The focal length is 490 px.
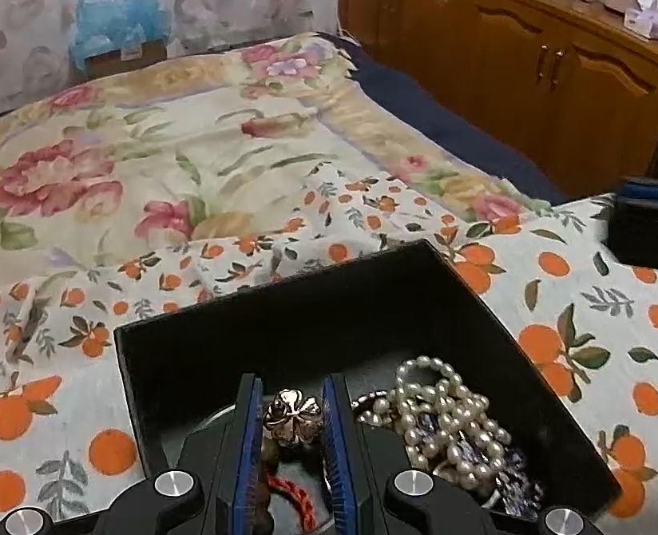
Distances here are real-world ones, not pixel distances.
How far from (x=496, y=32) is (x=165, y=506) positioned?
1609 mm

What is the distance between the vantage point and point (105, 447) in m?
0.180

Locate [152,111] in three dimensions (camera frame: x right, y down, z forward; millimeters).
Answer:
(-392, -352, 1015)

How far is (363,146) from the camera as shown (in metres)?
0.923

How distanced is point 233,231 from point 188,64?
2.233ft

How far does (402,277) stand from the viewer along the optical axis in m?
0.199

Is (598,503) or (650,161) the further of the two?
(650,161)

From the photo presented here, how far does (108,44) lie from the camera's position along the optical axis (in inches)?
59.95

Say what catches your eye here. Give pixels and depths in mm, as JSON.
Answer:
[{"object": "small rose-gold flower-shaped ornament", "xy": [293, 415], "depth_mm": 183}, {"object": "open black rectangular box", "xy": [295, 307], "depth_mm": 184}]

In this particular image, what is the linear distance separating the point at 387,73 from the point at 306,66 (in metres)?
0.211

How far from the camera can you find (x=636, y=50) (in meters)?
0.989

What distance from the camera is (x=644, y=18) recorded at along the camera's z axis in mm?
977

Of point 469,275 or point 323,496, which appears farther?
point 469,275

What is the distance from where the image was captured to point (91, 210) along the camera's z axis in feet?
2.431

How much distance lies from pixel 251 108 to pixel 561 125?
89.7 cm

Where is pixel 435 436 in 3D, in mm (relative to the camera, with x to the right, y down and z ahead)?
(38, 59, 162)

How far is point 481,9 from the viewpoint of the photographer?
4.514ft

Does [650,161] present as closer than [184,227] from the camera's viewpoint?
No
